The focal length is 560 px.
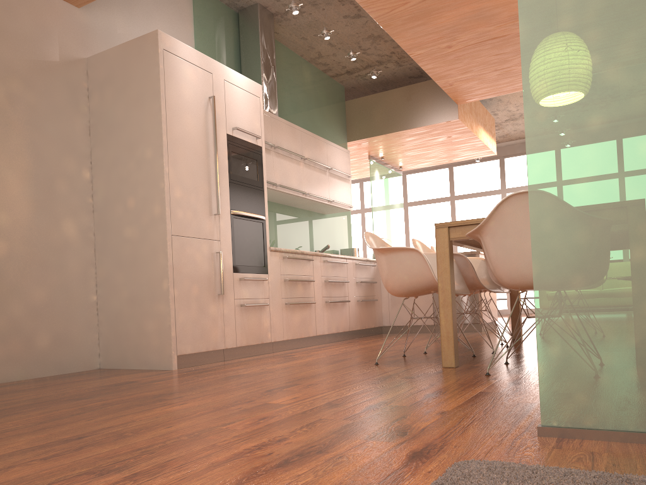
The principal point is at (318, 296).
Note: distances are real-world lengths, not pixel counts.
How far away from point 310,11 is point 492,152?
411cm

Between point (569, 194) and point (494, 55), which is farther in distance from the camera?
point (494, 55)

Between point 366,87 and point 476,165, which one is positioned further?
point 476,165

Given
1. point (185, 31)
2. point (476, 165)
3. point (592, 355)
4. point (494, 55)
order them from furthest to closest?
point (476, 165) > point (494, 55) > point (185, 31) > point (592, 355)

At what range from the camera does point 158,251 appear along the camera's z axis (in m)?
3.74

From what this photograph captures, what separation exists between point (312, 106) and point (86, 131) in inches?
138

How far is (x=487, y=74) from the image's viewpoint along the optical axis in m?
6.03

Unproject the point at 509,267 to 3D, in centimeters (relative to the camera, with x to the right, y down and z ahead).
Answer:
(92, -14, 270)

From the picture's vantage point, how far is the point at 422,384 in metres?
2.53

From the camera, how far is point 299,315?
5.09 metres

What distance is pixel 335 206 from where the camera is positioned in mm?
6517

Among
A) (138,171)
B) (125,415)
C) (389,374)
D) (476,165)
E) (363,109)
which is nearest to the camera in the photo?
(125,415)

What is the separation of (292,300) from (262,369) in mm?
1561

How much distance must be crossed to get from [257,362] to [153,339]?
722mm

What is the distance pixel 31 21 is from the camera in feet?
12.2

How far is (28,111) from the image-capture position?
367cm

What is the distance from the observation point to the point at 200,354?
3942 mm

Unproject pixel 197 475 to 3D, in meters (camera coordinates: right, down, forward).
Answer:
(-0.29, 0.42, 1.31)

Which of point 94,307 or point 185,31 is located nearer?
point 94,307

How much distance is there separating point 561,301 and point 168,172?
2.92 metres

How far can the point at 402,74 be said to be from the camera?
292 inches

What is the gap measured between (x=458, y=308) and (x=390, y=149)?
305 centimetres

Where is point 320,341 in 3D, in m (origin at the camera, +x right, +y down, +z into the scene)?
(0.01, 0.44, 5.42)
